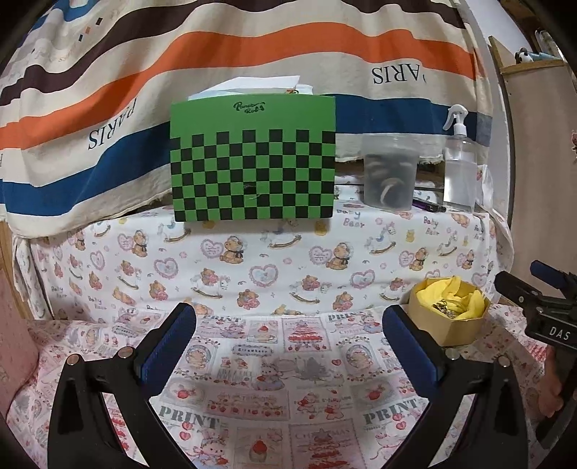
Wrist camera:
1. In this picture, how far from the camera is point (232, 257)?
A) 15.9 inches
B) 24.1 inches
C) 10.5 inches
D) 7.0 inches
C
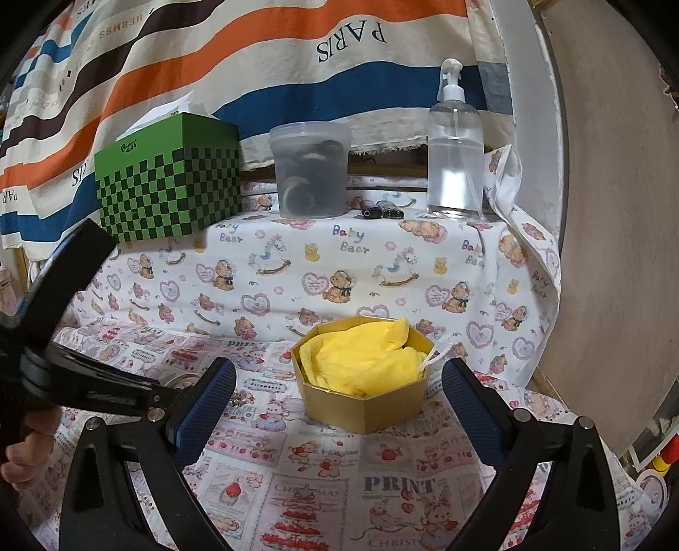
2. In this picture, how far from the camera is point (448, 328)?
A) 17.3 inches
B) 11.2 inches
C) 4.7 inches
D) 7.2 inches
B
